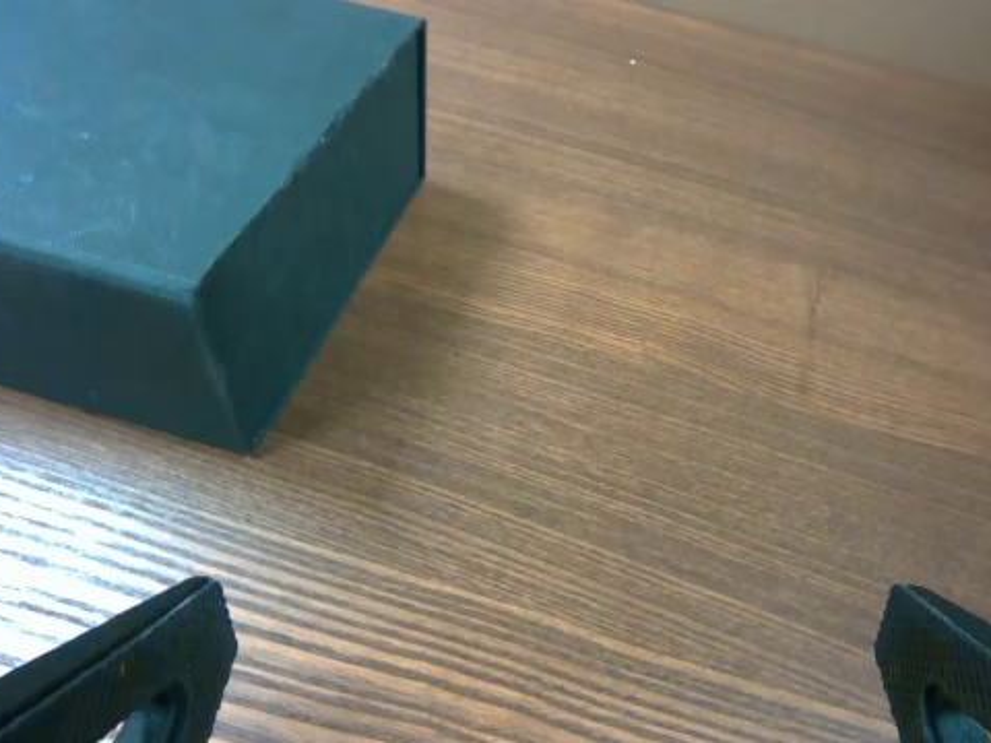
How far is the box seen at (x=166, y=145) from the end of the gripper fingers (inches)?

Approximately 7.9 inches.

